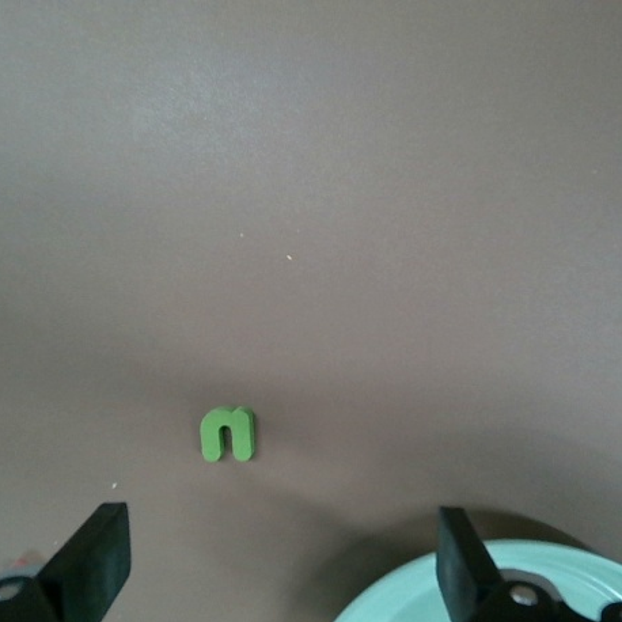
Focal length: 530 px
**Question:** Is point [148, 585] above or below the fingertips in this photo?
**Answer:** below

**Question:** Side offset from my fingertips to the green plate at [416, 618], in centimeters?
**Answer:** 6 right

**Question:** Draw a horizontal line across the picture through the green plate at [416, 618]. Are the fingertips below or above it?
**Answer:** above

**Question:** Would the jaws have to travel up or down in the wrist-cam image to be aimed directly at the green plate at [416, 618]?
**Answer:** down

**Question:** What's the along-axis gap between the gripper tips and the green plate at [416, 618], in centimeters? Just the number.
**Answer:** 7

